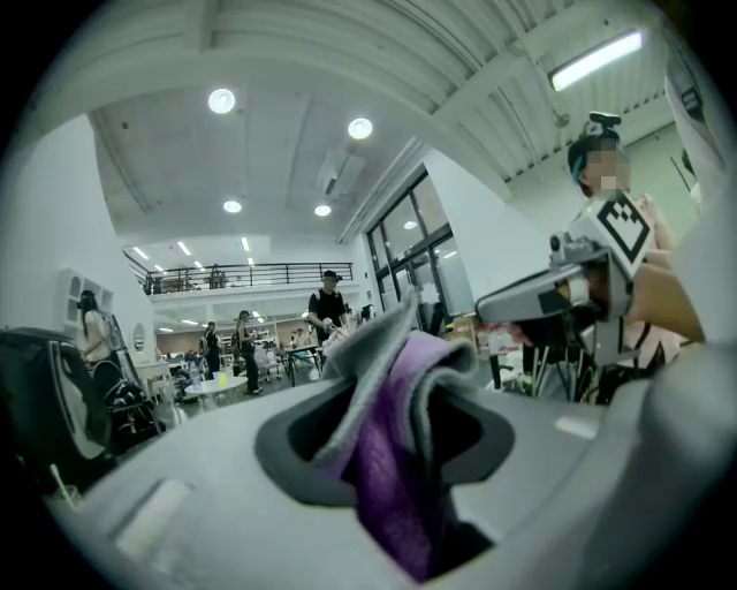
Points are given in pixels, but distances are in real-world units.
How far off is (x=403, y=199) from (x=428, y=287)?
2.742 meters

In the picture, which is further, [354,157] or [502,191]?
[354,157]

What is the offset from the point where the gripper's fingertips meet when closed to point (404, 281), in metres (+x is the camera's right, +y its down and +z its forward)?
(0.806, -0.381, 4.983)

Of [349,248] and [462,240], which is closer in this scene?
[462,240]

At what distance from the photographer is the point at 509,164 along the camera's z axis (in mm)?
1770

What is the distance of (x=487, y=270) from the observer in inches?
108.72

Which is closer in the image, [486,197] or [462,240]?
[486,197]

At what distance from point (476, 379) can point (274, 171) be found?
6.697m

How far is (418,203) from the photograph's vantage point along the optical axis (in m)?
4.385

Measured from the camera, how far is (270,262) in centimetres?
570.7

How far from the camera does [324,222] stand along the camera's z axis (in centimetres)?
670.2

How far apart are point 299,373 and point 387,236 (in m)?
4.844

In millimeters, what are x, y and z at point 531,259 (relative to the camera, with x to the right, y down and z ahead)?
(2371, -508, 2136)

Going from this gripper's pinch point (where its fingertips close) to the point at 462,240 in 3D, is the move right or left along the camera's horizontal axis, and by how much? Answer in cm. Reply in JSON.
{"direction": "right", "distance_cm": 163.9}

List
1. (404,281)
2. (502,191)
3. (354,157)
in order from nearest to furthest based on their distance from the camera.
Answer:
(502,191), (354,157), (404,281)

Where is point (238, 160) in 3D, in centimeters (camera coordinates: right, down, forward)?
(-379.4, -362.8, 331.3)

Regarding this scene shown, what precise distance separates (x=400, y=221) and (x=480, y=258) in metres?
2.951

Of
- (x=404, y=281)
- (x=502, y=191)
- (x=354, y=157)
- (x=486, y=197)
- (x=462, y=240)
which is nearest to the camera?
(x=502, y=191)

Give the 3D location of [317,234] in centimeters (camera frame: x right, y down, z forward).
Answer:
(-239.2, -232.6, 652.3)

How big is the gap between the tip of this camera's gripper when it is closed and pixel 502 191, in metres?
3.100

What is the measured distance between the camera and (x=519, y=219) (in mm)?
2183

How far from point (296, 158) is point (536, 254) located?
233.06 inches

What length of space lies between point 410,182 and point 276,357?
591.4 cm

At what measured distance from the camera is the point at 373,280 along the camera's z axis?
6094 millimetres

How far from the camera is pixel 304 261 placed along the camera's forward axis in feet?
20.534

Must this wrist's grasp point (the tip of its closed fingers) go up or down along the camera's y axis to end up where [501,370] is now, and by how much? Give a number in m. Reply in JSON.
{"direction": "down", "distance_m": 0.332}

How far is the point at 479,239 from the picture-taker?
2.816m
